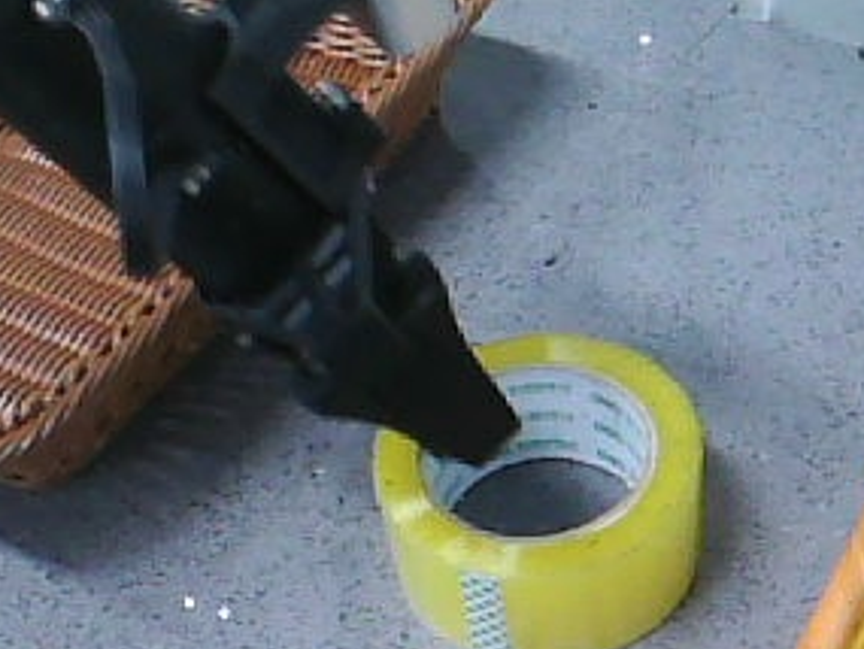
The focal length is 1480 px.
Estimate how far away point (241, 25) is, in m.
0.40
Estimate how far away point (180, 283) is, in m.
0.54
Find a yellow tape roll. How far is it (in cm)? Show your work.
Position in the image: (529, 598)
Opposite edges: (380, 498), (701, 498)
Apparent size = 701 - 380 = 321 px
Physical size ≈ 10.5 cm
Distance = focal length * physical size / apparent size = 1480 * 10.5 / 321 = 48.4 cm
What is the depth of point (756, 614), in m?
0.50
